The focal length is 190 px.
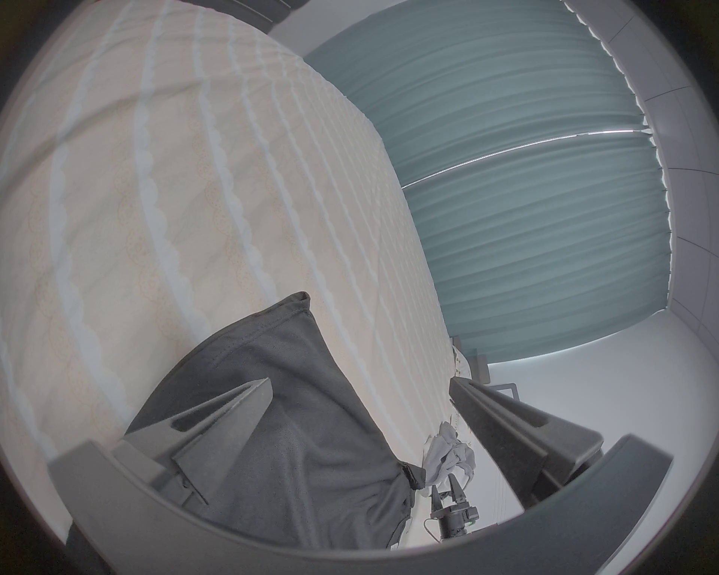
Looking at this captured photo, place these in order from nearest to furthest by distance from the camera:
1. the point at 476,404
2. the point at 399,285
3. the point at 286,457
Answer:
the point at 476,404
the point at 286,457
the point at 399,285

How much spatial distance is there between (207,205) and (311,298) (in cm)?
14.7

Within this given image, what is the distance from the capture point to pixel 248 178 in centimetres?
17.9

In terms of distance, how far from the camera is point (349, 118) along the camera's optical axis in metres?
0.560

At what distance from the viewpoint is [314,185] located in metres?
0.286

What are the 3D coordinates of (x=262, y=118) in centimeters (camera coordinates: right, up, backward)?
(-13.7, 24.2, -20.5)

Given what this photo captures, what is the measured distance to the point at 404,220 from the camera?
0.834 metres

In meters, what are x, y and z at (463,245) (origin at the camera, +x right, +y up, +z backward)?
(0.775, 0.308, -1.315)

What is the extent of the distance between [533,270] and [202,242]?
1758mm

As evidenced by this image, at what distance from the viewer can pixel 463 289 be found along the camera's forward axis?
1.435 meters

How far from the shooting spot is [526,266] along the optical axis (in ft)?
3.813

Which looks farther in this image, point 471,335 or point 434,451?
point 471,335

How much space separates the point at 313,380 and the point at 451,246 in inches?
56.66

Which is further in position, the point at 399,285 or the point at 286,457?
the point at 399,285

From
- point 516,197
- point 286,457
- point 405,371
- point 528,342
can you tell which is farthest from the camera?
point 528,342

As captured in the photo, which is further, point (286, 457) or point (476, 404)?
point (286, 457)

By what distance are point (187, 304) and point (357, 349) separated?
228 mm

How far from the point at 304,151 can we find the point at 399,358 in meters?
0.453

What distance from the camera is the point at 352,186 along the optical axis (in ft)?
1.359

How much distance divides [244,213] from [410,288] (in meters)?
0.555

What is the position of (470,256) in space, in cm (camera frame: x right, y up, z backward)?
(83.1, 22.8, -132.5)

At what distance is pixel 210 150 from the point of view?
0.139 metres

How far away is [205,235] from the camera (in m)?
0.134
